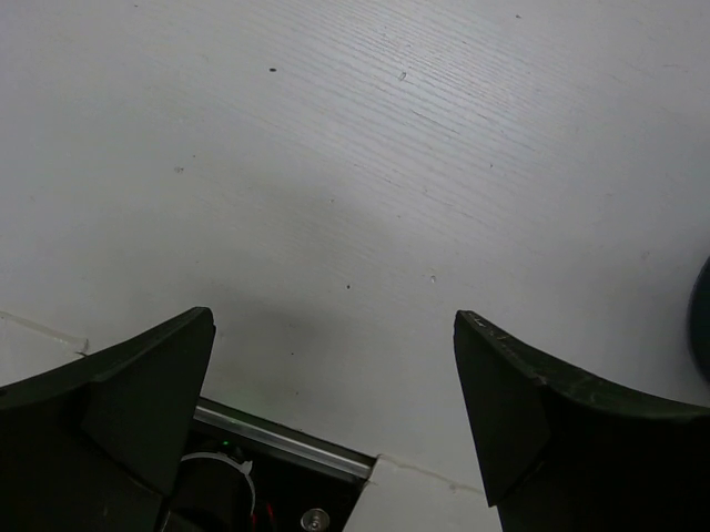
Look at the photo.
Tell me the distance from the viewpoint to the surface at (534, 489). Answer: 3.4 inches
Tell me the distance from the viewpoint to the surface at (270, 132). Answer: 10.1 inches
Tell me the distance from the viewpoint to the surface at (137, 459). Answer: 3.9 inches
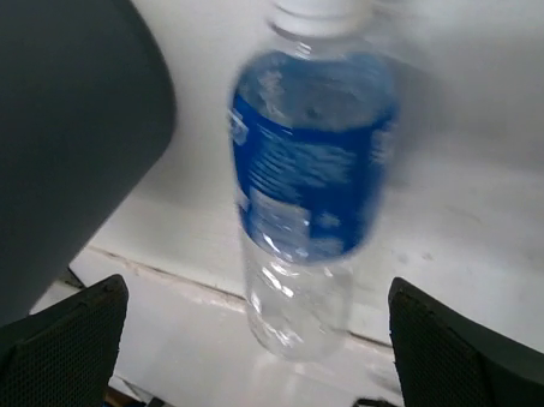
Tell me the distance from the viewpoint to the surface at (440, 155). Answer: 8.0 inches
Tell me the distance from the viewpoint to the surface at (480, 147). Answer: 7.5 inches
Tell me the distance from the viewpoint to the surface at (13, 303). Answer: 7.3 inches
